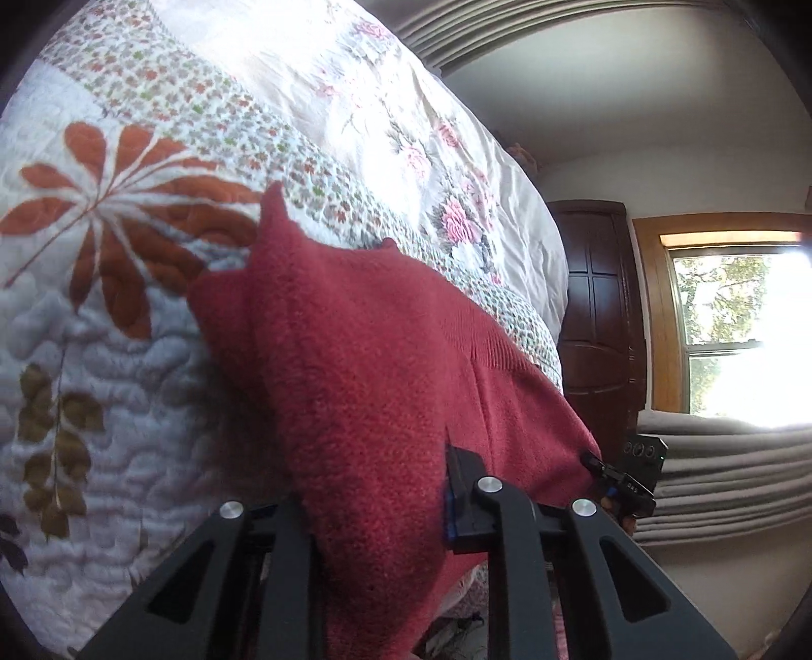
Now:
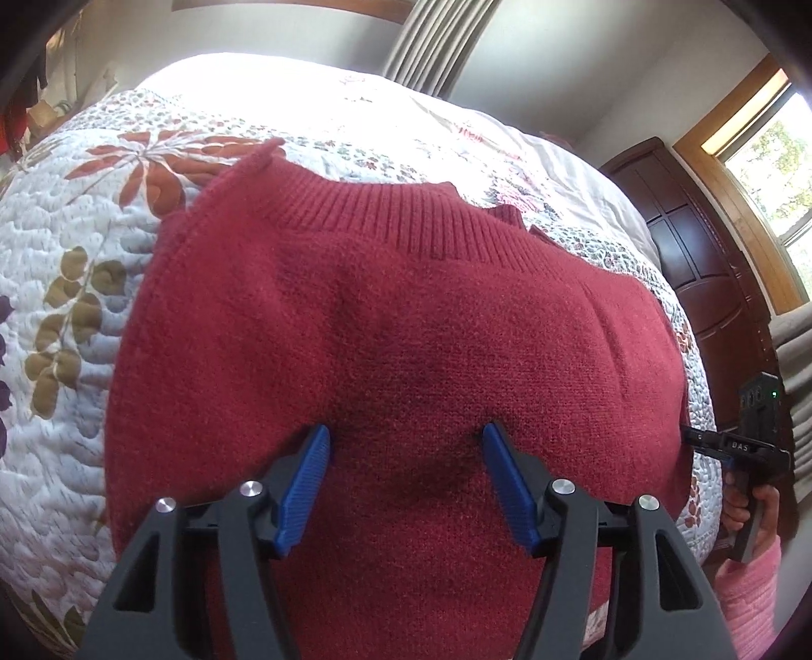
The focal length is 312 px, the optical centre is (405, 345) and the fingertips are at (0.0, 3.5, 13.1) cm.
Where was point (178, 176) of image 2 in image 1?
[139, 265]
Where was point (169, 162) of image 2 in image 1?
[127, 233]
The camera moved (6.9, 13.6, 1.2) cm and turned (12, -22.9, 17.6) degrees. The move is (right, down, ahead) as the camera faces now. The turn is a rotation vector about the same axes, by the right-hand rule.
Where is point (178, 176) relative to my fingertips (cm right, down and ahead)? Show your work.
Match in image 1: (139, 265)
Lens distortion: too large to triangulate
Depth: about 14.3 cm
Right of the camera: about -15.0 cm
Down from the camera: about -11.1 cm
From the fingertips = (right, down, depth) - fingertips = (-15.0, -11.1, 14.3) - (0.0, 3.5, 13.1) = (-15.0, -14.6, 1.2) cm
If I closed now, would that point be between the fingertips? no
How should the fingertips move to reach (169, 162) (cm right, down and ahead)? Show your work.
Match in image 1: (127, 233)
Lens distortion: too large to triangulate
Depth: about 14.1 cm
Right of the camera: about -16.4 cm
Down from the camera: about -12.7 cm
From the fingertips = (right, down, depth) - fingertips = (-16.4, -12.7, 14.1) - (0.0, 3.5, 13.1) = (-16.4, -16.2, 1.0) cm
If I closed now, would that point be between the fingertips? no
